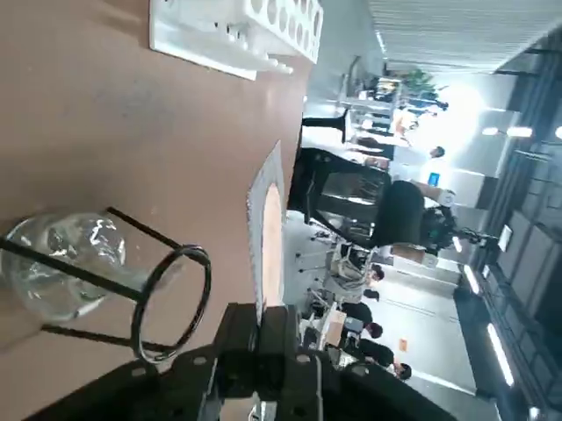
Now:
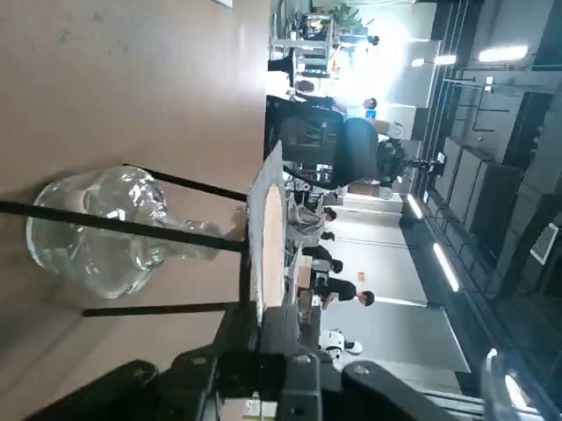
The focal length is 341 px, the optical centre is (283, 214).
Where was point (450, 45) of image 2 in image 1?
[527, 117]
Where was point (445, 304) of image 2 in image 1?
[497, 397]
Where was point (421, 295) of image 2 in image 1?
[471, 380]
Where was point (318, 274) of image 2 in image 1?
[349, 334]
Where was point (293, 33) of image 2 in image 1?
[363, 93]
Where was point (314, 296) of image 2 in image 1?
[343, 355]
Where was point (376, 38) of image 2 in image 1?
[445, 104]
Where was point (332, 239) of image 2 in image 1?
[376, 298]
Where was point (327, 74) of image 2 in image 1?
[392, 134]
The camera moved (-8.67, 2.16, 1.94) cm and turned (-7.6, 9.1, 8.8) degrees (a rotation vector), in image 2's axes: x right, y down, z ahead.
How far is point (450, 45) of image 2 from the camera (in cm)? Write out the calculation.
Same point in image 1: (527, 117)
Lens distortion: small
Corrected for the turn = (527, 117) rotated by (7.6, -9.1, -8.8) degrees = (443, 46)
Shift in x = 443 - 450 = -7 px, too small to triangulate
Depth: about 538.9 cm
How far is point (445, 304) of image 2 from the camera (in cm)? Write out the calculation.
Same point in image 1: (497, 397)
Lens distortion: small
Corrected for the turn = (497, 397) rotated by (7.6, -9.1, -8.8) degrees = (438, 305)
Shift in x = 438 - 445 = -7 px, too small to triangulate
Depth: about 529.2 cm
